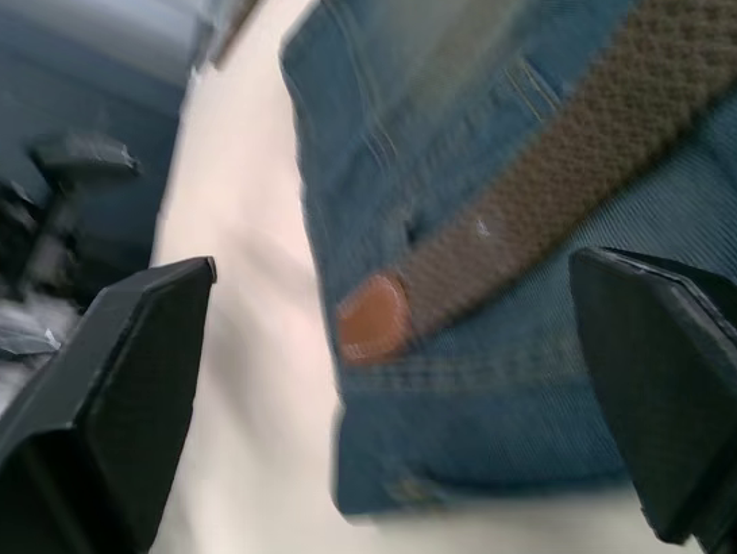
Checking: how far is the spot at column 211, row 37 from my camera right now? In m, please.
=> 0.749 metres or so.
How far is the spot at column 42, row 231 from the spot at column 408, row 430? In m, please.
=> It's about 0.206 metres.
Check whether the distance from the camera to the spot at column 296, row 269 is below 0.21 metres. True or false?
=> false
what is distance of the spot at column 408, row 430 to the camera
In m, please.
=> Its depth is about 0.193 metres.
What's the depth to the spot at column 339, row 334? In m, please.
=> About 0.248 metres from the camera.
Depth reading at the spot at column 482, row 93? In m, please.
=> About 0.232 metres.
